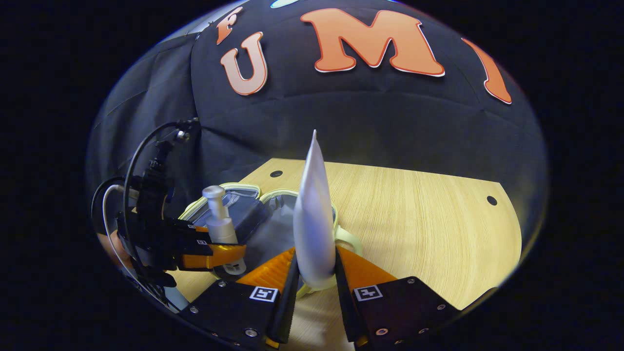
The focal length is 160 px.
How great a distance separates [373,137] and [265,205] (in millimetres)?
405

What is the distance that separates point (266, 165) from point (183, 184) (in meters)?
0.461

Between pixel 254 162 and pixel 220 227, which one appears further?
pixel 254 162

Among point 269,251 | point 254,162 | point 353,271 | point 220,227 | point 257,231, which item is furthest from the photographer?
point 254,162

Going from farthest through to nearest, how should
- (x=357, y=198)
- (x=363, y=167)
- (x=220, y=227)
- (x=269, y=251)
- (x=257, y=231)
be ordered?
(x=363, y=167) → (x=357, y=198) → (x=257, y=231) → (x=269, y=251) → (x=220, y=227)

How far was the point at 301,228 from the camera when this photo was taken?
0.337ft

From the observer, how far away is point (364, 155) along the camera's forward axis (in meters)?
0.537

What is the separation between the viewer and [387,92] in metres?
0.337

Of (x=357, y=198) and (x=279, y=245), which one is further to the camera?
(x=357, y=198)

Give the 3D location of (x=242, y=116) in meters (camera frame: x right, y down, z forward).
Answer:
(-0.308, -0.312, 0.576)

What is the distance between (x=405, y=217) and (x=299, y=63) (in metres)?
0.589

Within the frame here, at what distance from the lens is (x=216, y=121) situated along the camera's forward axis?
63.5 cm

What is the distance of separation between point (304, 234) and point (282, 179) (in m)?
0.485

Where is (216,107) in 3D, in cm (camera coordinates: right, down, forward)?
(-47.5, -40.0, 57.5)

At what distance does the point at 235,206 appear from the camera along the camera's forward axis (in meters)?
0.393

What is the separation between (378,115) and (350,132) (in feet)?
0.382

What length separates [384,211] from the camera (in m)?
0.370

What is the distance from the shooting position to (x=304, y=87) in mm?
418

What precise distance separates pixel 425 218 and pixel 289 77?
62.1 cm

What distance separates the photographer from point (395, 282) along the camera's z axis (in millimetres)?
65

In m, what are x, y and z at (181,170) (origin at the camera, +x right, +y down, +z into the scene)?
(-0.643, -0.053, 0.557)

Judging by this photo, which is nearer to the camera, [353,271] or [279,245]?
[353,271]

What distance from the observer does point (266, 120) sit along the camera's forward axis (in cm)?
56.2
